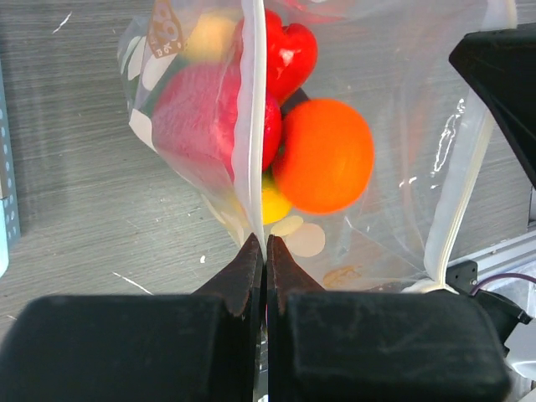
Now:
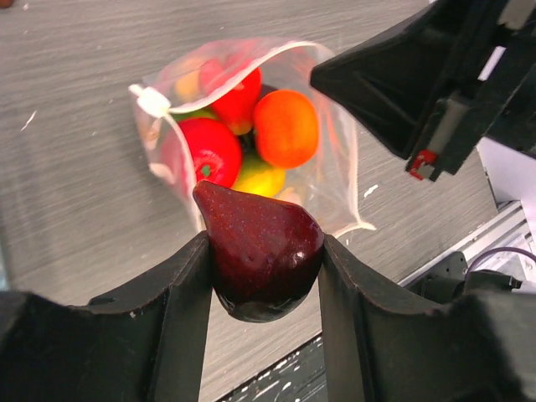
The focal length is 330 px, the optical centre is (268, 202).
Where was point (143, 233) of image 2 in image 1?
[165, 176]
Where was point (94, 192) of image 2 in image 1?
[121, 121]
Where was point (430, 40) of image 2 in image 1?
moved
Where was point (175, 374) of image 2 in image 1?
on the gripper
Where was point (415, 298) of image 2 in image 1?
on the gripper
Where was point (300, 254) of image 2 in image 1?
moved
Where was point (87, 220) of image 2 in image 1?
[109, 151]
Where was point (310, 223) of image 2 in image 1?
moved
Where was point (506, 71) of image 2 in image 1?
moved
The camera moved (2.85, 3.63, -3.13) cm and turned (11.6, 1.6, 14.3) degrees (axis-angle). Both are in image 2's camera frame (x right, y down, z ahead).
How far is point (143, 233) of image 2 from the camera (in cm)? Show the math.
Match in image 1: (165, 176)
Lens distortion: small
Without the rotation = (165, 176) rotated by (-11.6, -1.6, -14.3) degrees = (159, 271)
Parallax in y = 271 - 233 = 38 px
Pixels from centre = 271 - 202 = 69 px
Depth = (focal length · move down - pixels from centre · move ahead) / parallax = (330 · 3.63 - 69 · (-3.13)) / 38 = (1197.9 - (-215.97)) / 38 = 1413.87 / 38 = 37.2 cm
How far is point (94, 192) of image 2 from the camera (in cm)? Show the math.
Match in image 1: (121, 121)
Lens distortion: small
Without the rotation = (121, 121) rotated by (-11.6, -1.6, -14.3) degrees = (105, 227)
Parallax in y = 227 - 192 = 35 px
Pixels from centre = 227 - 202 = 25 px
Depth = (focal length · move down - pixels from centre · move ahead) / parallax = (330 · 3.63 - 25 · (-3.13)) / 35 = (1197.9 - (-78.25)) / 35 = 1276.15 / 35 = 36.5 cm
